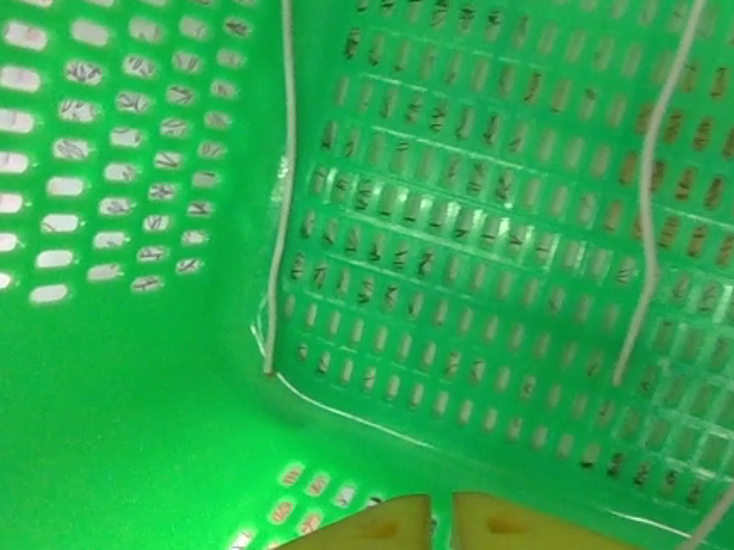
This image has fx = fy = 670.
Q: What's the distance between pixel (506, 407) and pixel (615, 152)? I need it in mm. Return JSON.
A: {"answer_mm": 68}
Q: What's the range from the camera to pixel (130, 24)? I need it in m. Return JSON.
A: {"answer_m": 0.131}
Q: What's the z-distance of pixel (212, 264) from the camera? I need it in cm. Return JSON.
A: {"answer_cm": 17.2}
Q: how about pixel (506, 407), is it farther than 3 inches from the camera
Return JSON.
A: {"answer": true}
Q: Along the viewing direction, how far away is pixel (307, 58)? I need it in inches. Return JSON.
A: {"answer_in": 6.5}
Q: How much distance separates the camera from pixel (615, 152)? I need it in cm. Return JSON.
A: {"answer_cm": 15.0}
